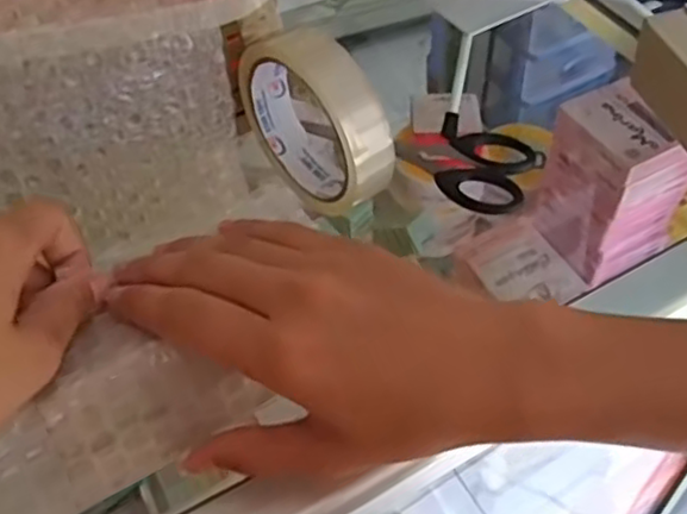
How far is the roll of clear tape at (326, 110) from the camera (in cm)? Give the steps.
Endpoints: (271, 34), (363, 203)
Real span ≈ 9.7 cm
Span in pixels = √((363 − 271)² + (203 − 34)²) = 192 px
Focal length ≈ 770 px
Depth = focal length × real span / span in pixels = 770 × 9.7 / 192 = 38.9 cm
